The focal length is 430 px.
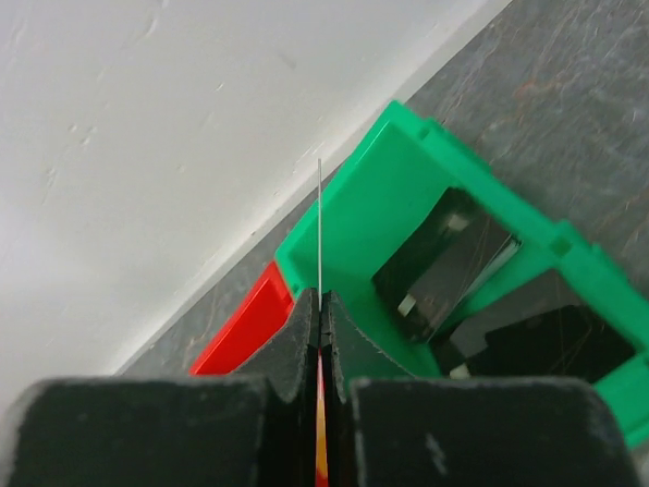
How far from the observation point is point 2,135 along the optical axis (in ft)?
1.084

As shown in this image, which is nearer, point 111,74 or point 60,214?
point 111,74

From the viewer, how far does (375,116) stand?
378 millimetres

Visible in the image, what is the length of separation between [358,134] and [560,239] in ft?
0.842

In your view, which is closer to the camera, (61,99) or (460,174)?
(460,174)

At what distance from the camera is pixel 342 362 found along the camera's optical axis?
8.5cm

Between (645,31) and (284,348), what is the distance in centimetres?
26.9

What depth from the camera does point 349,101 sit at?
0.372 meters

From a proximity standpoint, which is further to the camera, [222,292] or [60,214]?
[222,292]

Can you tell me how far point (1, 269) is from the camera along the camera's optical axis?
442 millimetres

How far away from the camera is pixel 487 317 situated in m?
0.234

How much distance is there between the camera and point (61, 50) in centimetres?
29.2

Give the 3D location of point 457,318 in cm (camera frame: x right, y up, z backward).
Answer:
(7.9, -4.5, -25.2)

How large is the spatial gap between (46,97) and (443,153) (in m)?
0.292

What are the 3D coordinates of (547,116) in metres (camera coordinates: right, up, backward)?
(0.134, 0.077, -0.255)

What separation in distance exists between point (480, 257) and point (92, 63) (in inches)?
11.59

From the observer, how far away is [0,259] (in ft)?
1.413

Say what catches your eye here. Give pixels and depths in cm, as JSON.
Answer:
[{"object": "thin credit card", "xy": [319, 227], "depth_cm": 25.1}]
